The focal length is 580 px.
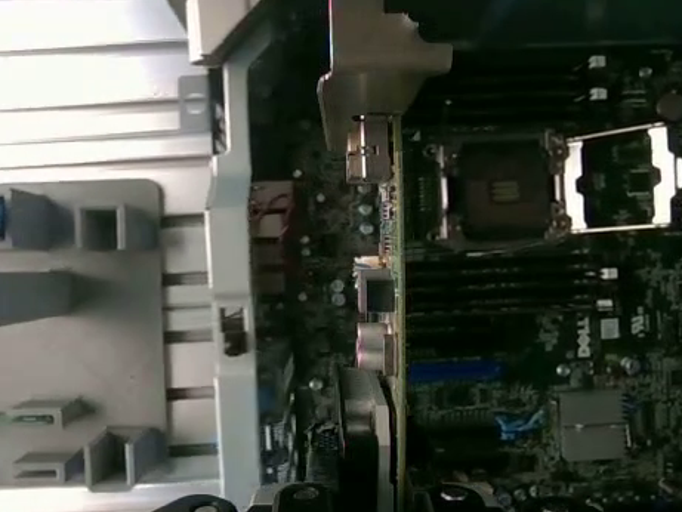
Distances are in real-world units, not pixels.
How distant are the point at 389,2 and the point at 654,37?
198 millimetres

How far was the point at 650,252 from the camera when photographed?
38.7 cm

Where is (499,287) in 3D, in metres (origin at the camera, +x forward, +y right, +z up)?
(0.382, 0.104, -0.021)

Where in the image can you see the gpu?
(370, 77)

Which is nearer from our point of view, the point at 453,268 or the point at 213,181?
the point at 213,181

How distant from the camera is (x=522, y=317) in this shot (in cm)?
38.5

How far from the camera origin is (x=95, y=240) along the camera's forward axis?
1.221 ft

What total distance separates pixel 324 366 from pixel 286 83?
187 millimetres

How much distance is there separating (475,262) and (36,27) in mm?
341

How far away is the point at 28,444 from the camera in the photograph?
0.393m

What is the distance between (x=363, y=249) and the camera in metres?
0.384

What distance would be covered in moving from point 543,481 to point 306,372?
175mm

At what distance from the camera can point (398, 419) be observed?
13.5 centimetres

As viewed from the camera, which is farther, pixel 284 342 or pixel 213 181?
pixel 284 342

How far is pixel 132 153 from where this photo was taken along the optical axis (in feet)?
1.324

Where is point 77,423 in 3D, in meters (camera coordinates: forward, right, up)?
(0.394, -0.181, -0.115)

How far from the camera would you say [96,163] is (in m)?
0.404

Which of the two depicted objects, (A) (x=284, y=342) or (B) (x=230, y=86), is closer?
(B) (x=230, y=86)
